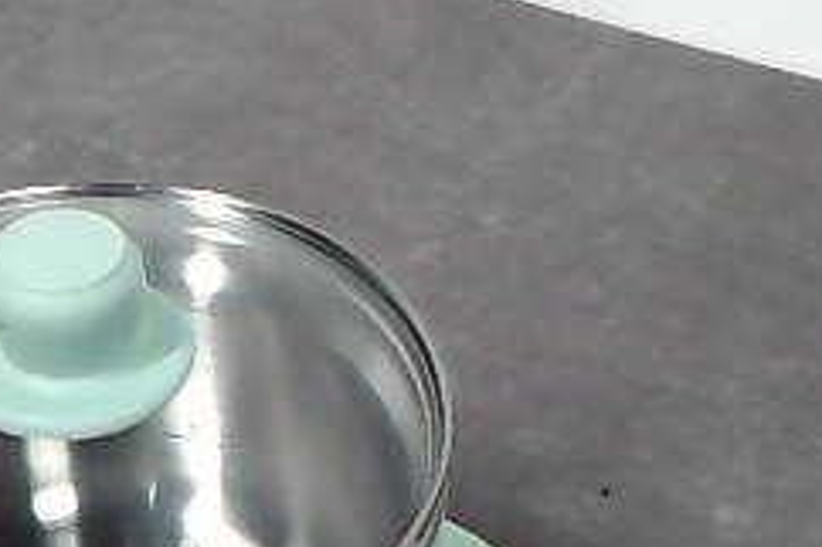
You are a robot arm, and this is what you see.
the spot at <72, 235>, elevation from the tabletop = 185 millimeters
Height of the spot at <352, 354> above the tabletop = 139 millimeters
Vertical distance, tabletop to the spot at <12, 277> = 182 millimeters
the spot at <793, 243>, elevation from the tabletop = 0 millimeters
